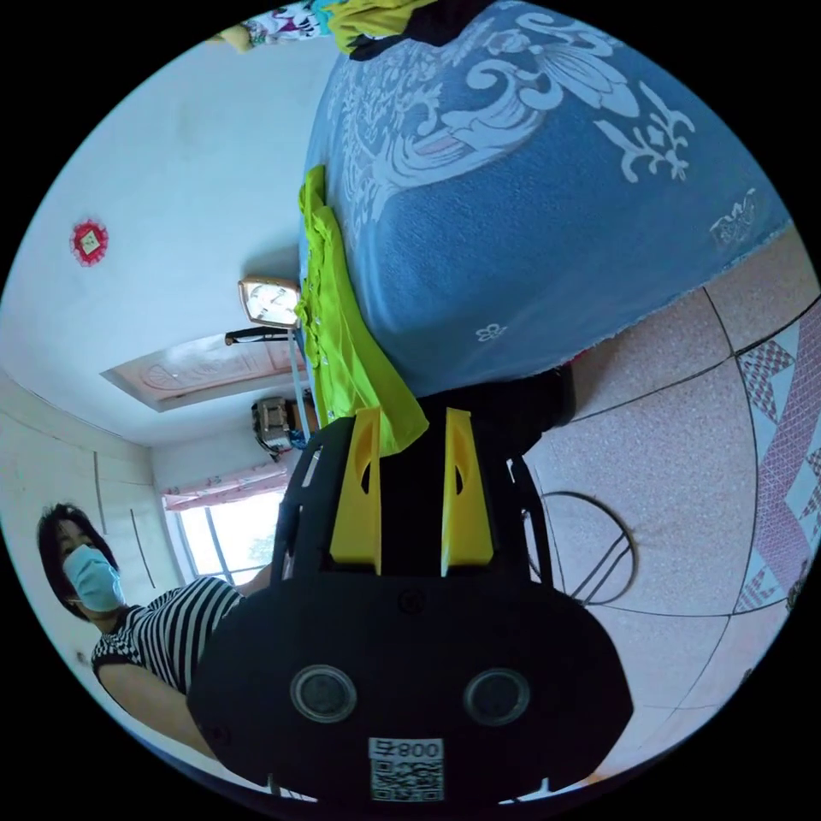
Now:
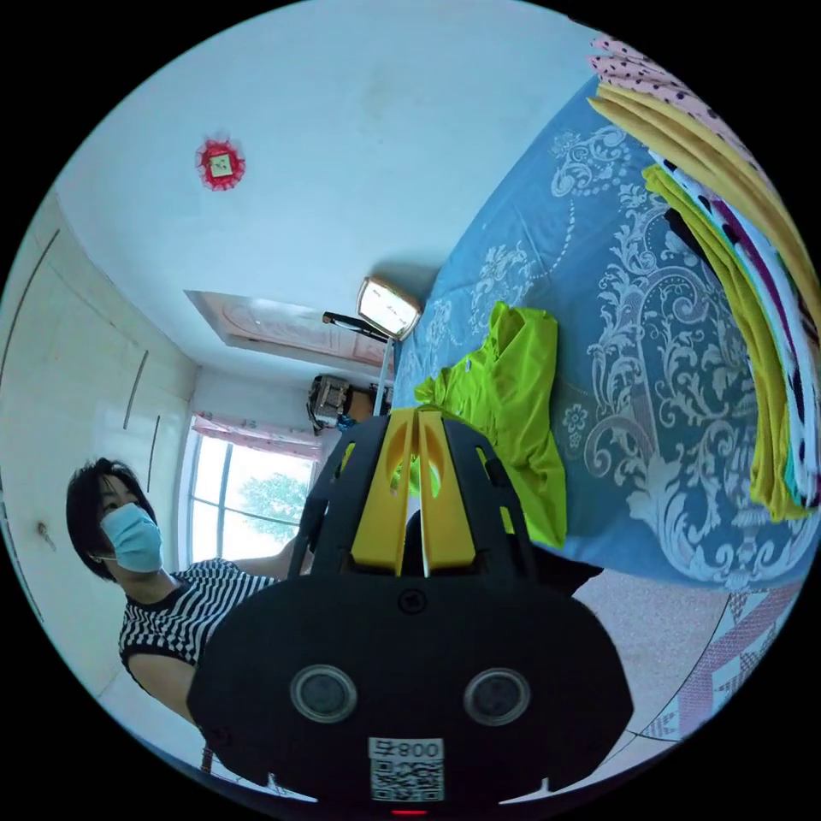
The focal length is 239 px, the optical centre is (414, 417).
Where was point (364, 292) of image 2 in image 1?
[245, 296]
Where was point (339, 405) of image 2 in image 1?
[283, 422]
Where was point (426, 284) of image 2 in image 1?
[294, 263]
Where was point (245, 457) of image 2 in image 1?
[225, 514]
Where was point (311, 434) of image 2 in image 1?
[273, 464]
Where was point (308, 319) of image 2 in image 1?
[215, 350]
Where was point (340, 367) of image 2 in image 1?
[268, 386]
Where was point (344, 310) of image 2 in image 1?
[240, 324]
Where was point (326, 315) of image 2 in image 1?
[227, 337]
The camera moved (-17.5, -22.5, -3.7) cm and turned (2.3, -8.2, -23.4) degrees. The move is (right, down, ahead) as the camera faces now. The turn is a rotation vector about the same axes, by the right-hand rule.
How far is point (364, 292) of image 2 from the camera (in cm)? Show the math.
Match in image 1: (245, 296)
Lens distortion: too large to triangulate
Estimated depth ≈ 122.8 cm
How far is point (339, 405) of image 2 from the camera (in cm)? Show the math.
Match in image 1: (283, 422)
Lens distortion: too large to triangulate
Estimated depth ≈ 277.6 cm
